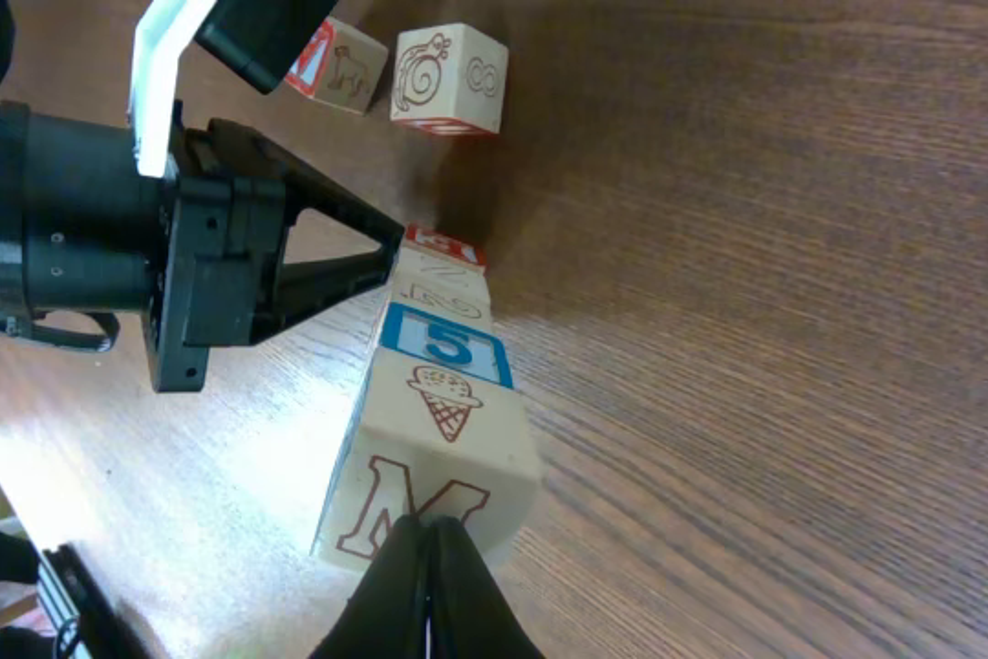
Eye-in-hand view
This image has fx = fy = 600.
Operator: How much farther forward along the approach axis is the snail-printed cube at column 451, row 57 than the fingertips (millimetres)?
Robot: about 145 mm
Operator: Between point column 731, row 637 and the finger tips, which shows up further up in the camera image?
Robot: the finger tips
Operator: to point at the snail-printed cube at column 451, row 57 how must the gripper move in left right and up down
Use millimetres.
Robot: right by 7 mm / up by 71 mm
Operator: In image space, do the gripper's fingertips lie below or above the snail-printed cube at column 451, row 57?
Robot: below
